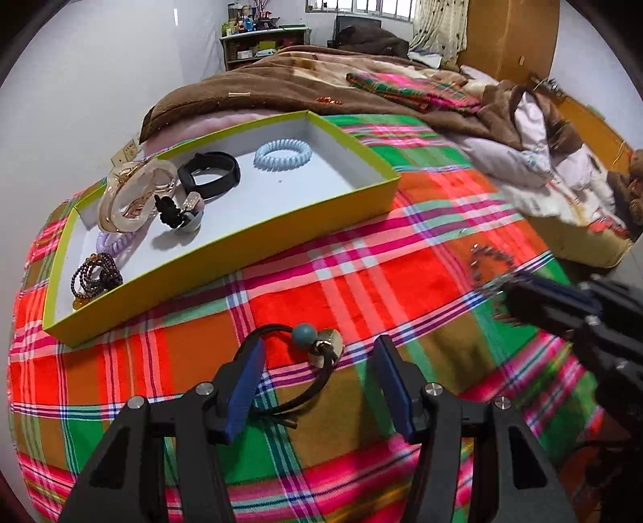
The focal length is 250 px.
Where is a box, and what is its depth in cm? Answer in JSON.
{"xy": [329, 202], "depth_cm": 14.1}
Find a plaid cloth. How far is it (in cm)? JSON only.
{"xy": [425, 95], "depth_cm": 41.7}
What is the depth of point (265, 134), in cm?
22.5
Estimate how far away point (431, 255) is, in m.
0.16
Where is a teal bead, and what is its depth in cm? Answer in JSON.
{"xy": [304, 334], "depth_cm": 11.9}
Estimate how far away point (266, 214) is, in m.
0.18
